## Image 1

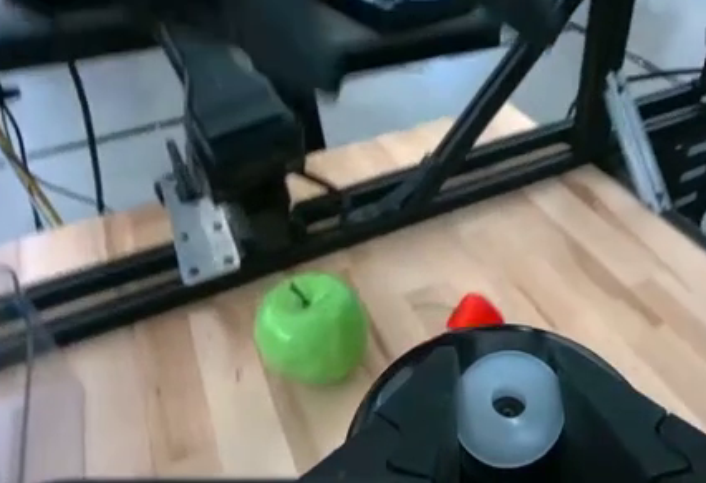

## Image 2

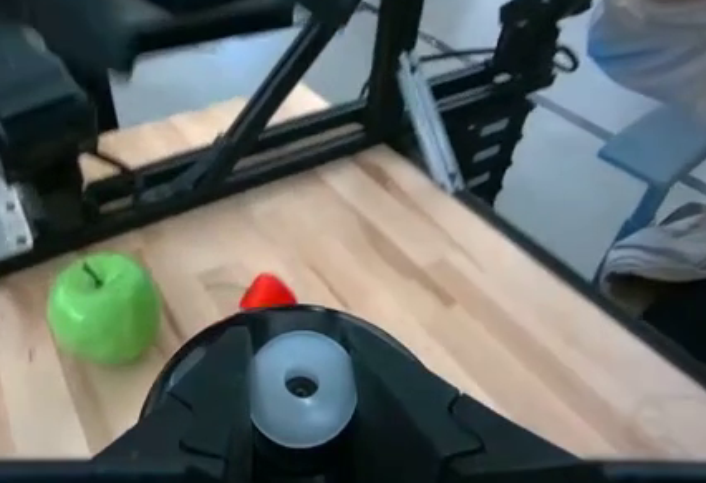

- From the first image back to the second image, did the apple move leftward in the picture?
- Yes.
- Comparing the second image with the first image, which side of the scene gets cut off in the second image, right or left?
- Left.
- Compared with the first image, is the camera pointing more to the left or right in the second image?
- Right.
